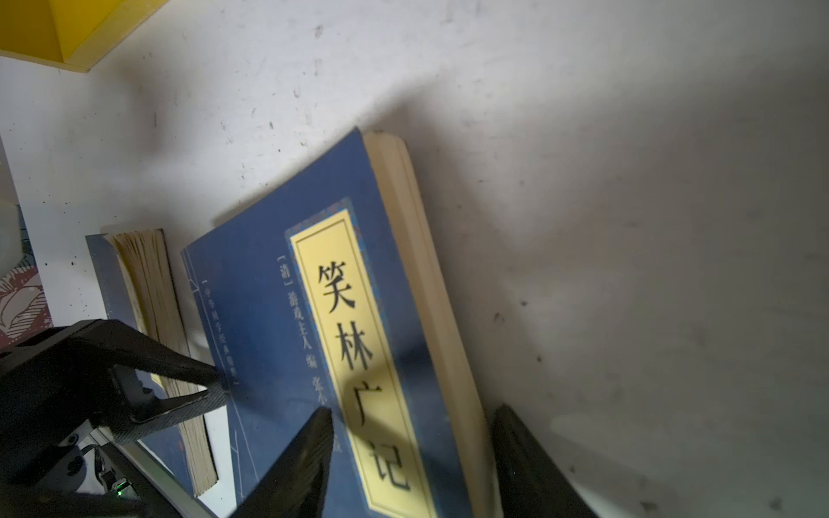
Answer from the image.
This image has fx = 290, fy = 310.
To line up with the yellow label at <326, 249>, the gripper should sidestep left.
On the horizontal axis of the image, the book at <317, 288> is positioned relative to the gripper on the left.
